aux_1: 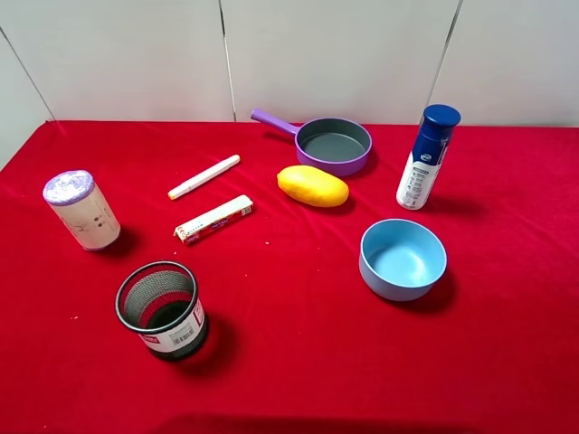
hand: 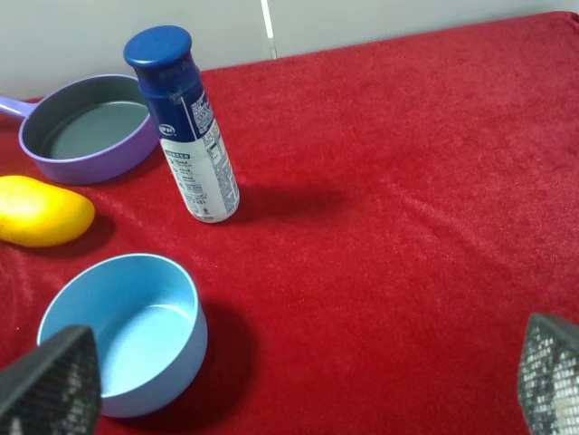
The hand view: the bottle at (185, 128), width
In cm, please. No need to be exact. 5
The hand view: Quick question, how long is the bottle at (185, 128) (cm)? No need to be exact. 18
